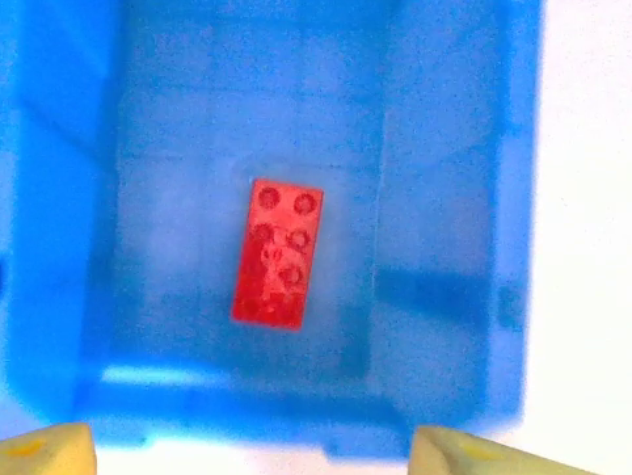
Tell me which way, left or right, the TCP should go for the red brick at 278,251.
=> Right
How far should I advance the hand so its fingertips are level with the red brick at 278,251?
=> 0.138 m
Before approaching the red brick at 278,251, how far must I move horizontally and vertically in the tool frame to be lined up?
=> Right 0.011 m, down 0.025 m
